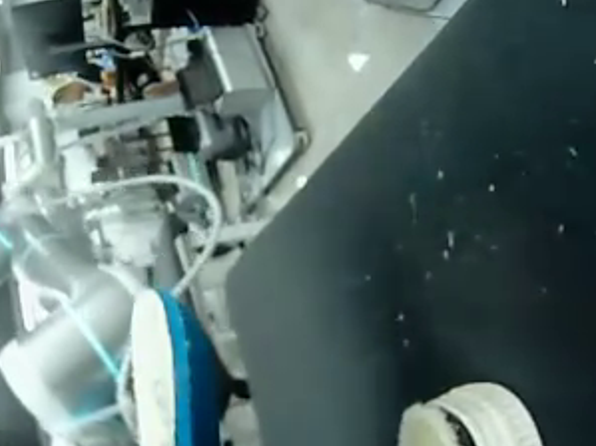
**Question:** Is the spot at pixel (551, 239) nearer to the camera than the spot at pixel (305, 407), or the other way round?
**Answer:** spot at pixel (551, 239)

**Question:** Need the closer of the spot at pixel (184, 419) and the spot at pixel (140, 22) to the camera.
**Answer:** spot at pixel (184, 419)

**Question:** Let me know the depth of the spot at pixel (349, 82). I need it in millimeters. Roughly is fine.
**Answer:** 1505

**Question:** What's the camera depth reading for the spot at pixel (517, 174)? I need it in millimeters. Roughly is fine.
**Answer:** 185

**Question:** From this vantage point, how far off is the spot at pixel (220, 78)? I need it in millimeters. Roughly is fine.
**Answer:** 1881

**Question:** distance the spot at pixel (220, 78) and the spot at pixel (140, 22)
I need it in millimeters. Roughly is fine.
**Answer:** 553

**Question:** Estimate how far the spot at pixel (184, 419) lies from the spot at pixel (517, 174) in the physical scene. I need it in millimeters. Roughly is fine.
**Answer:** 180

